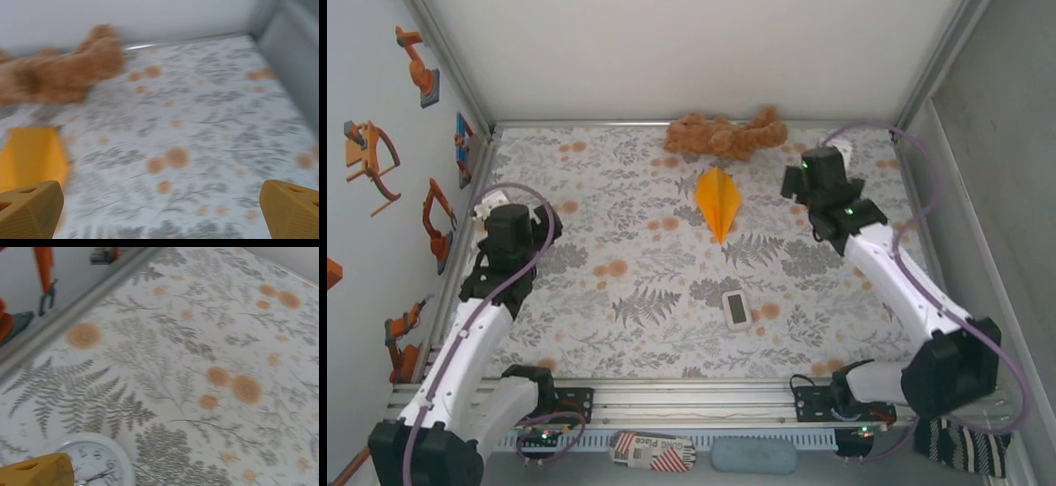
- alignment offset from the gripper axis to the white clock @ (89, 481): left 9.6 centimeters and down 12.0 centimeters
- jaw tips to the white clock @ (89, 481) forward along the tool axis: 9.6 centimeters
